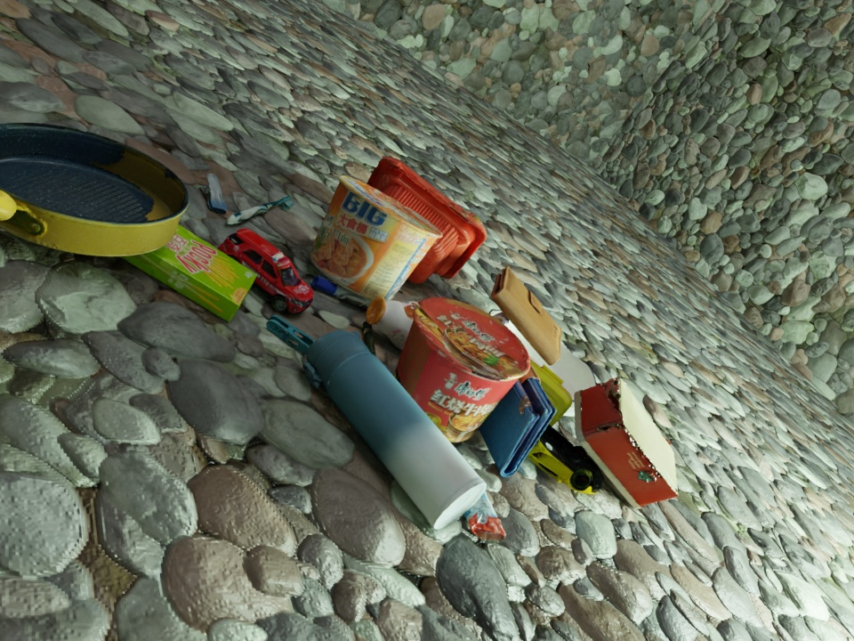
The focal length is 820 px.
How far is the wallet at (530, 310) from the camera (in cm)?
116.2
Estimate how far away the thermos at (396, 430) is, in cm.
79.1
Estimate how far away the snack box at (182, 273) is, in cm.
83.3
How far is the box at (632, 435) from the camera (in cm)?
102.5
